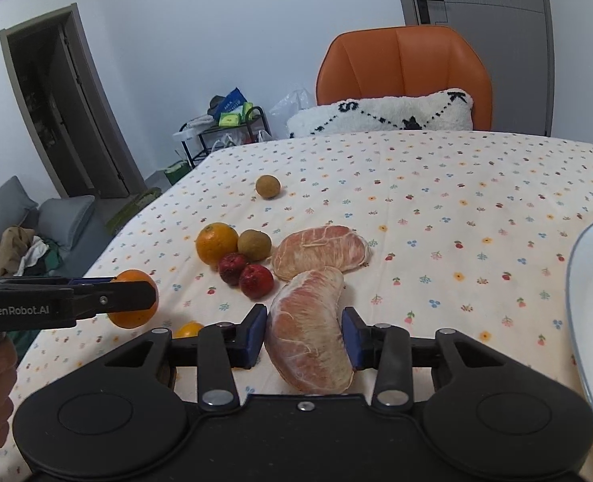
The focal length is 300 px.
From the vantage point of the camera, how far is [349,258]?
21.1 centimetres

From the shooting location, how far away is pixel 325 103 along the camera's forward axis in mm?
725

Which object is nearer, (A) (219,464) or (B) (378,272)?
(A) (219,464)

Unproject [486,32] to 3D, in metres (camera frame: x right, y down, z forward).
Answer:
(1.010, -1.127, 1.058)

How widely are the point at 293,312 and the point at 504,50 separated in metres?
1.83

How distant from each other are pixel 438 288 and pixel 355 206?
12.2 centimetres

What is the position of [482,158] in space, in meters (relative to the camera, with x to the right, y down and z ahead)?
(0.217, -0.097, 0.292)

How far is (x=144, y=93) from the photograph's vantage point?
6.914 feet

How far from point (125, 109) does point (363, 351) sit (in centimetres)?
293.5

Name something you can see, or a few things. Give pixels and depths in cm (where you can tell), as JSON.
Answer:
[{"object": "white plate", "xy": [590, 296]}, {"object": "peeled pomelo segment", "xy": [309, 332], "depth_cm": 11.5}]

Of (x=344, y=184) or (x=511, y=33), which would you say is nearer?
(x=344, y=184)

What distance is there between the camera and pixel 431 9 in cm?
110.7

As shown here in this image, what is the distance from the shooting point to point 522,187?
9.22 inches

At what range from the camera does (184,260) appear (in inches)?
10.89

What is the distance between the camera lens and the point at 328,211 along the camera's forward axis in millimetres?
281

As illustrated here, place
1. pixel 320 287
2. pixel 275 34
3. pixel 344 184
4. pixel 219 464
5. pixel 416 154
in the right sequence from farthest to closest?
1. pixel 275 34
2. pixel 416 154
3. pixel 344 184
4. pixel 320 287
5. pixel 219 464

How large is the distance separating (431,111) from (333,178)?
48.4cm

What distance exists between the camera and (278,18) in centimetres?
143.7
